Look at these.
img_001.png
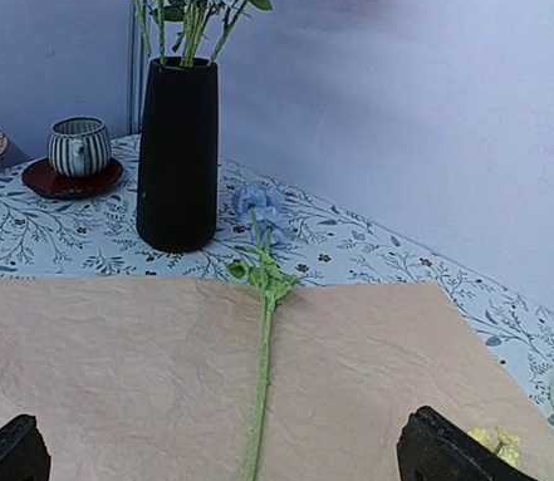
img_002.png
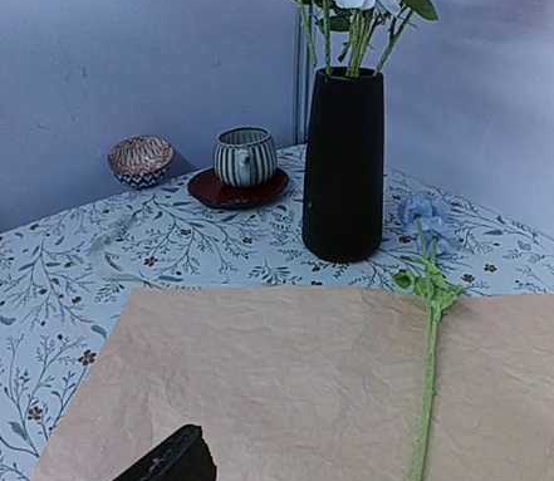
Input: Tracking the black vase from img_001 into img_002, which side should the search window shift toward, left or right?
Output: right
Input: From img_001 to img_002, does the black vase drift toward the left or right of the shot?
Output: right
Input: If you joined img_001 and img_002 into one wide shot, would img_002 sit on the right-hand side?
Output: no
